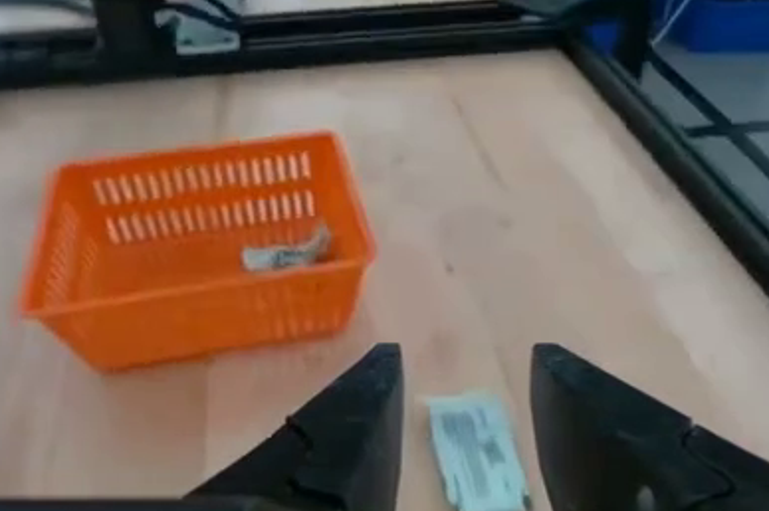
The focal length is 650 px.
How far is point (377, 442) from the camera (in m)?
0.074
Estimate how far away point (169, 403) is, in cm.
29.5
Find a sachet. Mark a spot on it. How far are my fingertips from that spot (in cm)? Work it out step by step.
Where the fingertips would meet: at (465, 368), depth ≈ 10.9 cm
Sachet: at (480, 450), depth ≈ 27.9 cm
Ahead = object depth - fingertip depth = 27.9 - 10.9 = 17.0 cm
Right of the fingertips ≈ 2.3 cm
Down from the fingertips ≈ 6.5 cm
Distance = sqrt(ahead^2 + right^2 + down^2) = sqrt(17.0^2 + 2.3^2 + 6.5^2) = 18.3 cm
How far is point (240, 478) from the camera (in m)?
0.062
